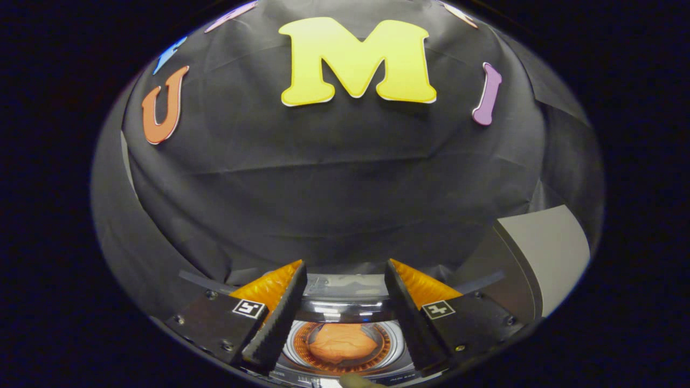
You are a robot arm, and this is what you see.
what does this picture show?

it shows a gripper with orange fingers in front of a dark cloth with chunky colored letters on it.

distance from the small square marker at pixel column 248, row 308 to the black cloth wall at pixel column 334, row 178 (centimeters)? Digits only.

42.3

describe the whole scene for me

it's a fisheye view with two orange-tipped gripper fingers at the bottom, each with a small black and white square marker beside it. behind them is wrinkled black cloth with colorful letters on it, including a big yellow m and an orange u. there's also a grey panel on the right and a picture of something round and orange-brown between the fingers.

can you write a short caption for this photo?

a gripper's view of colorful letters on a black cloth backdrop.

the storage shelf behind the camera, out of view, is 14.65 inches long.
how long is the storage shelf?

14.65 inches

